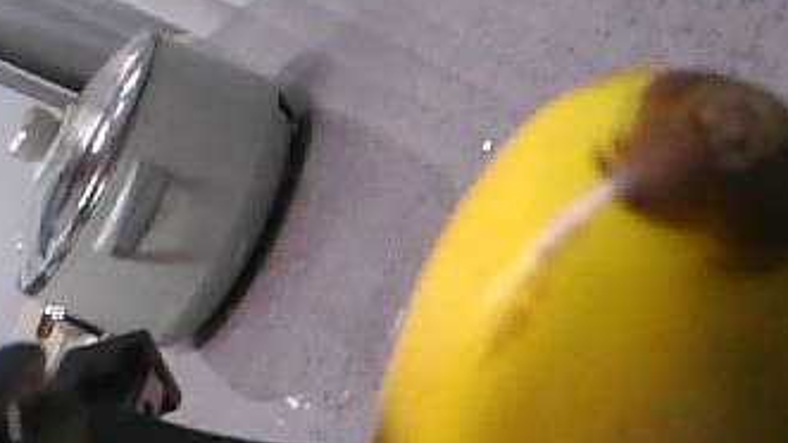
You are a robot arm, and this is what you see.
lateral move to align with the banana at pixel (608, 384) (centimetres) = 1.3 right
